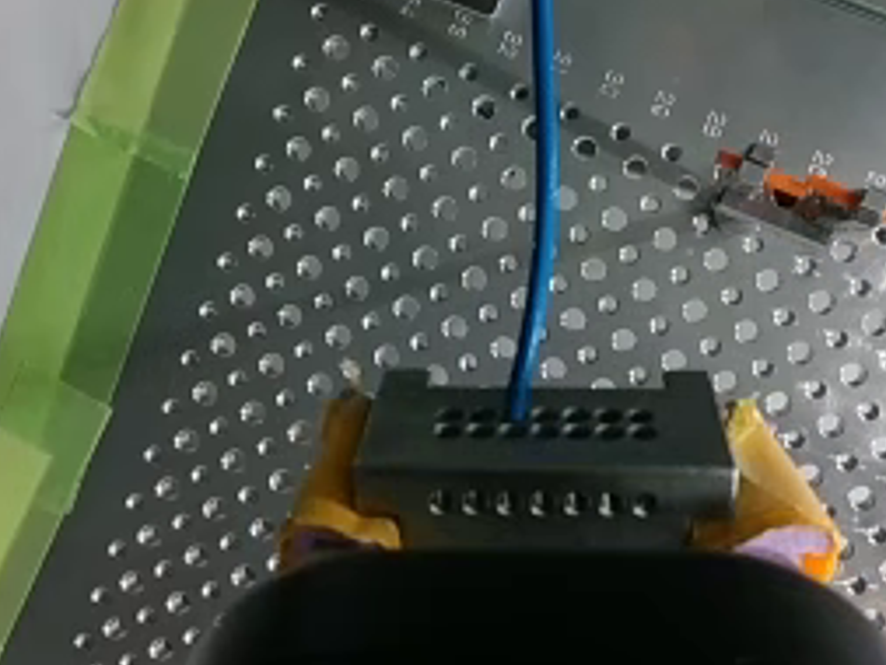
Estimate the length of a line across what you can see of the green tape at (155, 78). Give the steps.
True size ≈ 4.8 cm
Opposite edges: (22, 278), (137, 319)
Apparent size = √((137 − 22)² + (319 − 278)²) = 122 px
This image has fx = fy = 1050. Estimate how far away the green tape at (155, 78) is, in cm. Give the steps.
Depth = focal length × true size / apparent size = 1050 × 4.8 / 122 = 41.3 cm
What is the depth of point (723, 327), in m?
0.383
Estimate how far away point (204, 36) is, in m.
0.396
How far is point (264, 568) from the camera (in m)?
0.406
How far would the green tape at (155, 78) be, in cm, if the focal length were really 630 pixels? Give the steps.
Depth = focal length × true size / apparent size = 630 × 4.8 / 122 = 24.8 cm
